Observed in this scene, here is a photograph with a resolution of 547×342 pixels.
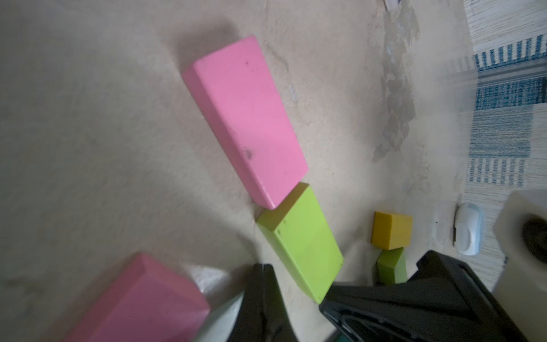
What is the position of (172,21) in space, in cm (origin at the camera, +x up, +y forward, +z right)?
(4.5, 6.3, -3.0)

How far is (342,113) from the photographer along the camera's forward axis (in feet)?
0.425

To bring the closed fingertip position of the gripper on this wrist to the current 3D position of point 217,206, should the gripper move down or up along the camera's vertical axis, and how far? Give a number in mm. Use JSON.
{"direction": "up", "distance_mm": 35}

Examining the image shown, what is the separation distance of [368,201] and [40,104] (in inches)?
7.26

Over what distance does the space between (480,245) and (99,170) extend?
0.621 m

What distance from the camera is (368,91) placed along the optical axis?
15.2 centimetres

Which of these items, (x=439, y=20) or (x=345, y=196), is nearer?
(x=345, y=196)

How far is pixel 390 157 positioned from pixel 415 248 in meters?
0.149

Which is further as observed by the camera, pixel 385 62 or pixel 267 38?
pixel 385 62

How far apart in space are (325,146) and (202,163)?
0.078 m

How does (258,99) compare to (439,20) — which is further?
(439,20)

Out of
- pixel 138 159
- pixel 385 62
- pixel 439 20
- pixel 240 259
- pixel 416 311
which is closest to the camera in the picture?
pixel 138 159

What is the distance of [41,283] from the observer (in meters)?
0.049

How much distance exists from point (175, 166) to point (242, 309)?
0.052 metres

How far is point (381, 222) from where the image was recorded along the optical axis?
16.4 centimetres

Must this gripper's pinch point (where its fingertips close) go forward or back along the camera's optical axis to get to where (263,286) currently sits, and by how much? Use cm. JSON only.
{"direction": "back", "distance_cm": 1.9}

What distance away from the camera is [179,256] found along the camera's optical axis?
0.069 meters

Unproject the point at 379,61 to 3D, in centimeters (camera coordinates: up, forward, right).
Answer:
(8.4, 16.3, 9.9)

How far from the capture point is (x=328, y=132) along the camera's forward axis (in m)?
0.121

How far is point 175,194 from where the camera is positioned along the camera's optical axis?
67 mm

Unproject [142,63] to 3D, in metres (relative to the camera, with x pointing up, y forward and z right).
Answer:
(0.030, 0.059, -0.038)

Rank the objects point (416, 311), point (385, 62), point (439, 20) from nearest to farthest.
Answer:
point (416, 311) < point (385, 62) < point (439, 20)

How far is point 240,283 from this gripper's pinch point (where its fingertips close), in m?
0.015

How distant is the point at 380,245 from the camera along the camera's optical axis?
0.535 ft

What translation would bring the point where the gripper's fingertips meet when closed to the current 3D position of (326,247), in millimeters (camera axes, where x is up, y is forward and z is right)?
(12, 2, 31)

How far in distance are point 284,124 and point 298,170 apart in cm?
2.0

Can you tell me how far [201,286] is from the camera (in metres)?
0.075
